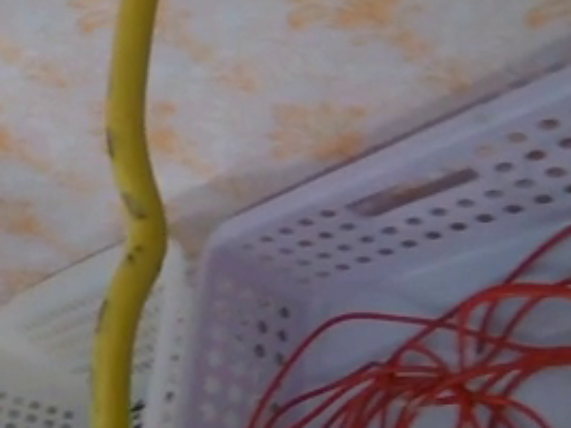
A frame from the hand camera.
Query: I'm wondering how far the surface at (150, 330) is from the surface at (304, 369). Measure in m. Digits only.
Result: 0.123
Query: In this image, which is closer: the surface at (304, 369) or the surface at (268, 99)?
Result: surface at (268, 99)
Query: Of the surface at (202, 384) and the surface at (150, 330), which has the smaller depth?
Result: surface at (202, 384)
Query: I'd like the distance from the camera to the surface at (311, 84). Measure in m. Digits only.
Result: 0.393
